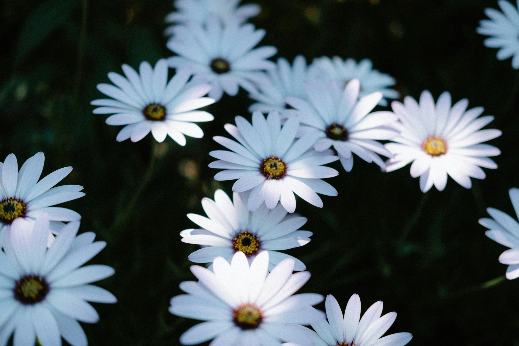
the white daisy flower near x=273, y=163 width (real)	61 mm
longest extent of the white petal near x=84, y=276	24 mm
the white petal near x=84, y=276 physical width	7 mm
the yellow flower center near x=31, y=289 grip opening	14 mm
